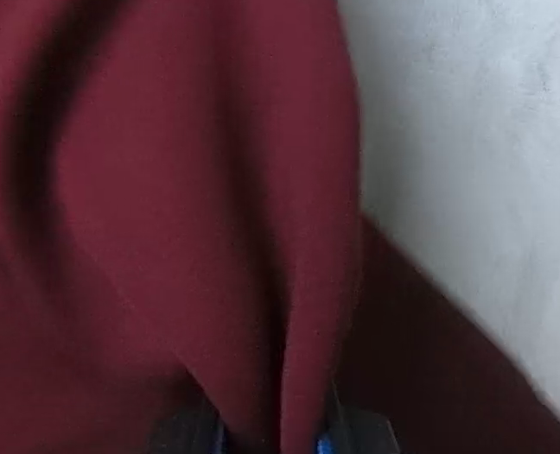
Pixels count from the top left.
Of point (353, 49) and point (19, 413), which is a longer way from the camera?
=> It's point (353, 49).
Does point (280, 154) appear closer to the camera than point (550, 395) in this picture? (Y/N)
=> Y.
Depth estimate for point (315, 405), please. I need it in inches.
=> Close to 4 in.
